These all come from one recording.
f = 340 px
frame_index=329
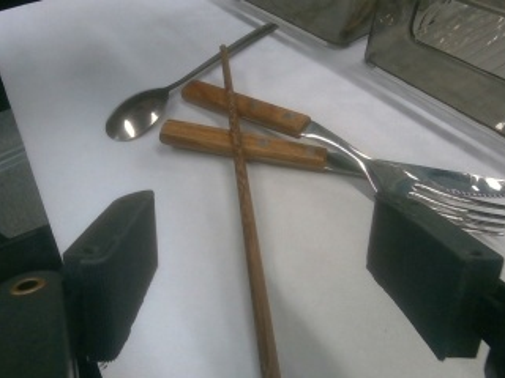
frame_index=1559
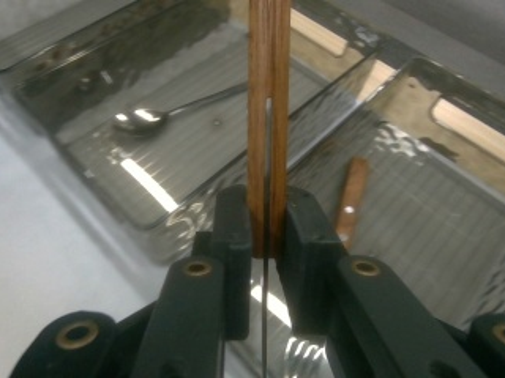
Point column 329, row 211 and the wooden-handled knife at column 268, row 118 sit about 220mm from each other.
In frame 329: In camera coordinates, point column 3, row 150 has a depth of 1178mm.
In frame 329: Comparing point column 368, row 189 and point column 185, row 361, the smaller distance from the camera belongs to point column 185, row 361.
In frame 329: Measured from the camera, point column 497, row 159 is 200mm away.
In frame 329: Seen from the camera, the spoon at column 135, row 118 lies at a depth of 228mm.
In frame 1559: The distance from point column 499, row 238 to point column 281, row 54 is 305mm.
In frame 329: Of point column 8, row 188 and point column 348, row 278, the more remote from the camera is point column 8, row 188.
